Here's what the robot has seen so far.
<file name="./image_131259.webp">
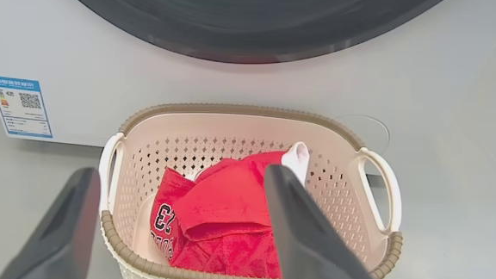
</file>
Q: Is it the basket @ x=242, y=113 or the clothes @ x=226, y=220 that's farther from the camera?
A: The basket is the more distant one.
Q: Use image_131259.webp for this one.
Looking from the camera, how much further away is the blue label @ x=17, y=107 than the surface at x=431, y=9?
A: I'd say 6.8 cm.
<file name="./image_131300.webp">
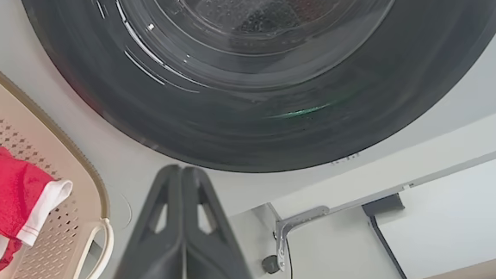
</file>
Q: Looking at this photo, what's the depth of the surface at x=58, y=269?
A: Roughly 45.0 cm.
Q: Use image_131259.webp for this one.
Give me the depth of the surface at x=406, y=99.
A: It's about 53.3 cm away.
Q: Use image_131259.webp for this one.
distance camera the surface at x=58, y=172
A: 53.2 cm from the camera.
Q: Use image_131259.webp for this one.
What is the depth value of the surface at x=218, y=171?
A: The depth is 44.2 cm.
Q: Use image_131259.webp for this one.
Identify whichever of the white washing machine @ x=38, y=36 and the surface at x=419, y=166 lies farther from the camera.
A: That's the surface at x=419, y=166.
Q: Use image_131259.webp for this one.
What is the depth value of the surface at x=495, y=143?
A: Around 82.8 cm.
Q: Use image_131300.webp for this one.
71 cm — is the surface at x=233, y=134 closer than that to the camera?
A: Yes.
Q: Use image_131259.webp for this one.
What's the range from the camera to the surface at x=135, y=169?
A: 47.5 cm from the camera.
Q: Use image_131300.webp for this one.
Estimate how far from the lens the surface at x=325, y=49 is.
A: Depth: 49.0 cm.
